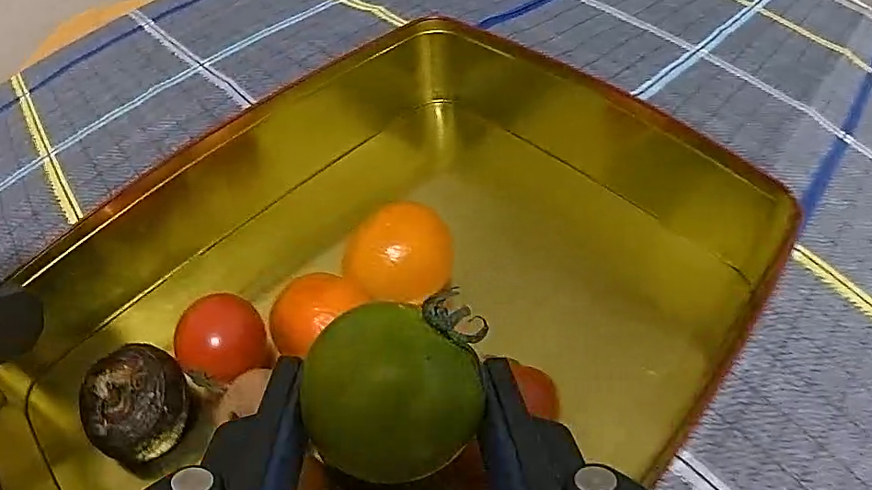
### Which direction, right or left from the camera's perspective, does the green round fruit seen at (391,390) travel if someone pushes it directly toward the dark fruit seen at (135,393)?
Left

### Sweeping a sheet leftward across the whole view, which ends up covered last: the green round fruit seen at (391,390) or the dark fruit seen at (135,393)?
The dark fruit

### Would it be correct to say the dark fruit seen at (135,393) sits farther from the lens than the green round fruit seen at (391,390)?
Yes

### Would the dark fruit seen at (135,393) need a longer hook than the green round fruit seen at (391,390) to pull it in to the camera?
Yes

